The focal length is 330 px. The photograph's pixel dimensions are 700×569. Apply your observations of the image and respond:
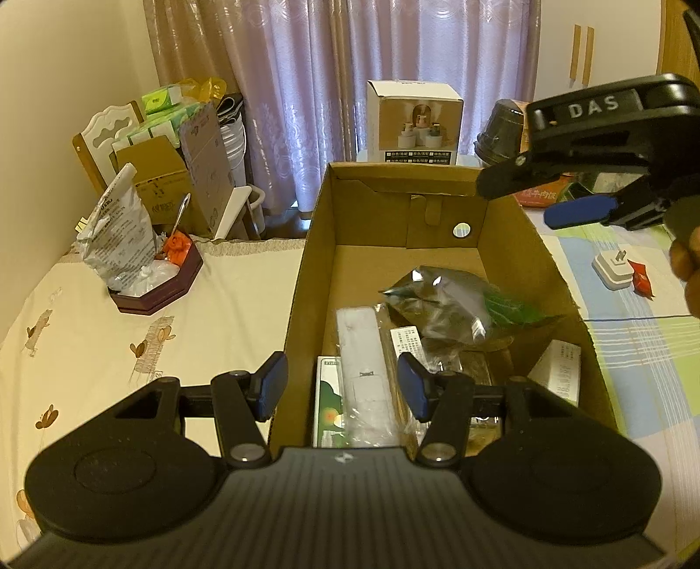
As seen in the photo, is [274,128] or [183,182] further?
[274,128]

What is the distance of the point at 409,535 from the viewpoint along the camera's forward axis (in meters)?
0.039

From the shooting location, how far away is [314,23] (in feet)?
3.394

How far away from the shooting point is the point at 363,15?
102.1 centimetres

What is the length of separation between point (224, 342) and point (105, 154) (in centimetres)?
81.3

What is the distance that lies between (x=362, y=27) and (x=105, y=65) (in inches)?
47.70

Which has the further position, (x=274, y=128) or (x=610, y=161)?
(x=274, y=128)

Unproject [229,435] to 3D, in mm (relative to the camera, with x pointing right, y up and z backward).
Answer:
(-26, -36, -66)

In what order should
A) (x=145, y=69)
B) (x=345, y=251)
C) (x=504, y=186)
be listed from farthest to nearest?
(x=145, y=69) → (x=345, y=251) → (x=504, y=186)

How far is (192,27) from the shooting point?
1079 mm

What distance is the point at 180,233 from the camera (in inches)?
34.12

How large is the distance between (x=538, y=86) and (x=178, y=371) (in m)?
1.647

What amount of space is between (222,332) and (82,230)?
477mm

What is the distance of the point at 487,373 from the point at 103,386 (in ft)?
2.607

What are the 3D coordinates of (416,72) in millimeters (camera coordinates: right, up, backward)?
(326, 926, -1220)

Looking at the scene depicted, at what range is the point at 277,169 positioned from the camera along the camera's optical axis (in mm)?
1591

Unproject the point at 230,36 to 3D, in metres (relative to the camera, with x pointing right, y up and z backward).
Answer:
(-0.511, 1.102, -1.103)

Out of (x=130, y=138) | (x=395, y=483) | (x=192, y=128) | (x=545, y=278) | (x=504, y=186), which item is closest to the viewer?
(x=395, y=483)

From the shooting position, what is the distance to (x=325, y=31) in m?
1.060

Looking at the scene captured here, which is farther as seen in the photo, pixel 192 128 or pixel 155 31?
pixel 155 31

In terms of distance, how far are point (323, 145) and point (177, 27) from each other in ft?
3.297

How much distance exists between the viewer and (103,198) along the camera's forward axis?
2.184 ft

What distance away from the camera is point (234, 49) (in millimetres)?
1150
